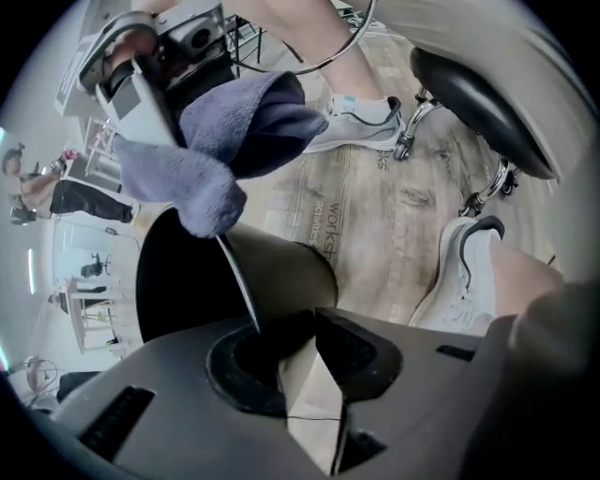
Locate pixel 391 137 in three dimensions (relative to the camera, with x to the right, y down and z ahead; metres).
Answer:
(0.201, -0.229, 0.242)

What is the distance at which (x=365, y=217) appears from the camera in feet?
0.92

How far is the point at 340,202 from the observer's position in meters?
0.30

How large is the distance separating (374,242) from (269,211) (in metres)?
0.26

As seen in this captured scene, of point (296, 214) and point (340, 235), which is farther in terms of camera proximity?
point (296, 214)

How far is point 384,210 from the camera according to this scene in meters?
0.27

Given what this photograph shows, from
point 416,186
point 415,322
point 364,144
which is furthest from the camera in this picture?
point 364,144

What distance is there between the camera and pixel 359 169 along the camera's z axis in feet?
0.97

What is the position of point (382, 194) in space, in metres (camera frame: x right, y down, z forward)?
(0.175, -0.098, 0.273)

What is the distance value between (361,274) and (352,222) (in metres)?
0.11

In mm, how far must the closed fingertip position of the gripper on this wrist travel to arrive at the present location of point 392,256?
225

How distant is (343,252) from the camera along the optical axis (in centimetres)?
28.5

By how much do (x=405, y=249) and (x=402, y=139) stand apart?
0.786ft

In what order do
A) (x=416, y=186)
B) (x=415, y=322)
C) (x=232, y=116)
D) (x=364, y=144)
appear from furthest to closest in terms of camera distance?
(x=364, y=144) > (x=416, y=186) > (x=415, y=322) > (x=232, y=116)

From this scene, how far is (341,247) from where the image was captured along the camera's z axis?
0.29 metres

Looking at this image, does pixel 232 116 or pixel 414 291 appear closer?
pixel 232 116

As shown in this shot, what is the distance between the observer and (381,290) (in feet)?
0.82

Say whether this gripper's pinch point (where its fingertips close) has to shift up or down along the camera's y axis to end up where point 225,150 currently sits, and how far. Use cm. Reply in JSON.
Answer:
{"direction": "up", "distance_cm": 10.3}

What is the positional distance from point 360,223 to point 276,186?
0.781 feet

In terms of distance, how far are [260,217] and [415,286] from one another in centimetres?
39.4

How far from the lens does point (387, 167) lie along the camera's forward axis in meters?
0.27

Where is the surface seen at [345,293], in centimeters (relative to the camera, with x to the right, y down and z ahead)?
(9.1, 11.0, 27.2)

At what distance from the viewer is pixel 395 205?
0.858ft

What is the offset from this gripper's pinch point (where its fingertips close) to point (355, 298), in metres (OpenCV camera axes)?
(0.103, 0.066, 0.154)

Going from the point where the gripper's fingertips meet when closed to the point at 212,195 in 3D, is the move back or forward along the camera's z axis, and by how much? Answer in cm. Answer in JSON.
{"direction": "back", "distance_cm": 5.6}

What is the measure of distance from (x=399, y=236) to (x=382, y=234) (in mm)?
37
